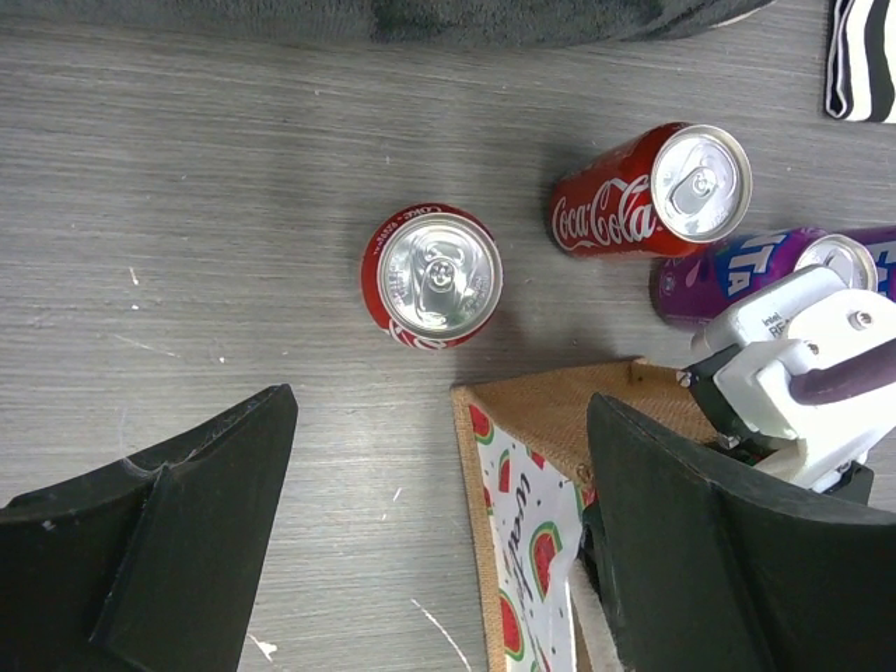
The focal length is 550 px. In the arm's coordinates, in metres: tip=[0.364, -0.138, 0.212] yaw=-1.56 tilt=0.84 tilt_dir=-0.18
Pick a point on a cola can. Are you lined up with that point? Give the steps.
Cola can: pixel (430, 265)
Going straight down, the gripper lands at: (375, 344)
Gap right in the picture ≈ 0.012 m
Gap up in the picture ≈ 0.043 m
Picture right, in the arm's axes = (cos(yaw), sin(yaw)) = (cos(-1.56), sin(-1.56)) = (0.011, -1.000)
Picture up, in the arm's axes = (-sin(yaw), cos(yaw)) = (1.000, 0.011)
Move = gap right × picture right + gap up × picture up = 0.012 × (0.011, -1.000) + 0.043 × (1.000, 0.011) = (0.043, -0.012) m
New position = tip + move = (0.364, -0.138) + (0.043, -0.012) = (0.407, -0.150) m
Distance to move = √(0.043² + (-0.012)²) = 0.045 m
Lined up (within 0.02 m)? 0.045 ≥ 0.02, so no
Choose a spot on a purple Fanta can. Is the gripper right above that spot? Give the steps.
Purple Fanta can: pixel (695, 287)
Going straight down, the gripper lands at: (375, 344)
Gap right in the picture ≈ 0.188 m
Gap up in the picture ≈ 0.038 m
Picture right, in the arm's axes = (cos(yaw), sin(yaw)) = (cos(-1.56), sin(-1.56)) = (0.011, -1.000)
Picture up, in the arm's axes = (-sin(yaw), cos(yaw)) = (1.000, 0.011)
Move = gap right × picture right + gap up × picture up = 0.188 × (0.011, -1.000) + 0.038 × (1.000, 0.011) = (0.040, -0.188) m
New position = tip + move = (0.364, -0.138) + (0.040, -0.188) = (0.404, -0.326) m
Distance to move = √(0.040² + (-0.188)²) = 0.192 m
Lined up (within 0.02 m)? 0.192 ≥ 0.02, so no
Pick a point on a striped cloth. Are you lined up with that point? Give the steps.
Striped cloth: pixel (863, 24)
Going straight down, the gripper lands at: (375, 344)
Gap right in the picture ≈ 0.334 m
Gap up in the picture ≈ 0.224 m
Picture right, in the arm's axes = (cos(yaw), sin(yaw)) = (cos(-1.56), sin(-1.56)) = (0.011, -1.000)
Picture up, in the arm's axes = (-sin(yaw), cos(yaw)) = (1.000, 0.011)
Move = gap right × picture right + gap up × picture up = 0.334 × (0.011, -1.000) + 0.224 × (1.000, 0.011) = (0.228, -0.332) m
New position = tip + move = (0.364, -0.138) + (0.228, -0.332) = (0.592, -0.470) m
Distance to move = √(0.228² + (-0.332)²) = 0.403 m
Lined up (within 0.02 m)? 0.403 ≥ 0.02, so no
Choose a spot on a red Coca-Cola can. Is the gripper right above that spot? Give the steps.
Red Coca-Cola can: pixel (664, 195)
Going straight down, the gripper lands at: (375, 344)
Gap right in the picture ≈ 0.120 m
Gap up in the picture ≈ 0.078 m
Picture right, in the arm's axes = (cos(yaw), sin(yaw)) = (cos(-1.56), sin(-1.56)) = (0.011, -1.000)
Picture up, in the arm's axes = (-sin(yaw), cos(yaw)) = (1.000, 0.011)
Move = gap right × picture right + gap up × picture up = 0.120 × (0.011, -1.000) + 0.078 × (1.000, 0.011) = (0.079, -0.119) m
New position = tip + move = (0.364, -0.138) + (0.079, -0.119) = (0.443, -0.257) m
Distance to move = √(0.079² + (-0.119)²) = 0.143 m
Lined up (within 0.02 m)? 0.143 ≥ 0.02, so no
